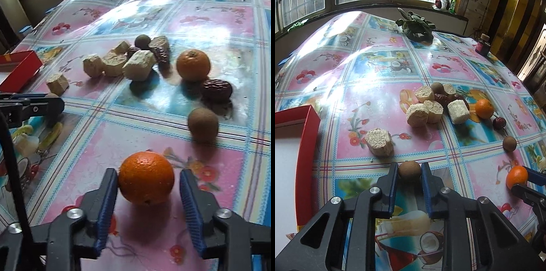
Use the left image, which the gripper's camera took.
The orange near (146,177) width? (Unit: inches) 1.3
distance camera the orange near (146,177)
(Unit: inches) 4.2
